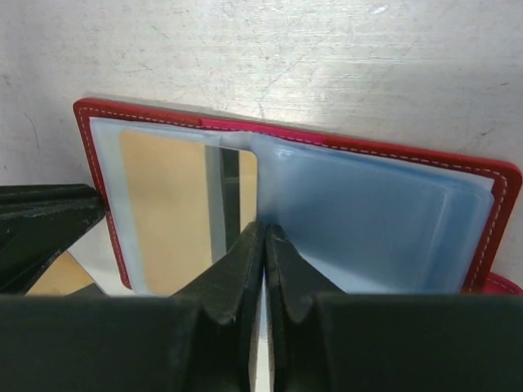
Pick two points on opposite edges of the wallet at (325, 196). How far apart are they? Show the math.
True size ≈ 16.0 cm
Edges: (101, 196), (516, 196)
Size in the image = 516 - 101 = 415 px
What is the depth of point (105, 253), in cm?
20.5
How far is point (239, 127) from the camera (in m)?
0.136
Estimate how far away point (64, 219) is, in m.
0.165
